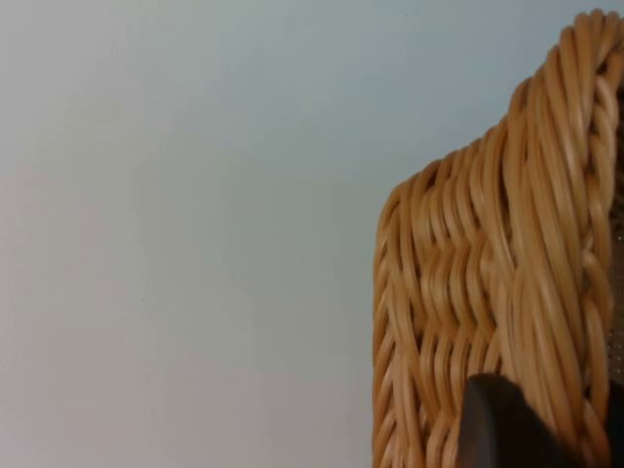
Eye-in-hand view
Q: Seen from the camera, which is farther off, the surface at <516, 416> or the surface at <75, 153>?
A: The surface at <75, 153>
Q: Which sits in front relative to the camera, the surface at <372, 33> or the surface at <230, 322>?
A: The surface at <230, 322>
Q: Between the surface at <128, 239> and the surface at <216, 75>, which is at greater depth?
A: The surface at <216, 75>
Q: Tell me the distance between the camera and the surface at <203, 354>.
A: 0.294 m
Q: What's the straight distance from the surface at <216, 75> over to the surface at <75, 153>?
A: 0.091 m
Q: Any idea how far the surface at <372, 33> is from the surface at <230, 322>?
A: 0.217 m
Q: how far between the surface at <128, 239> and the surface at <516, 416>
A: 0.226 m
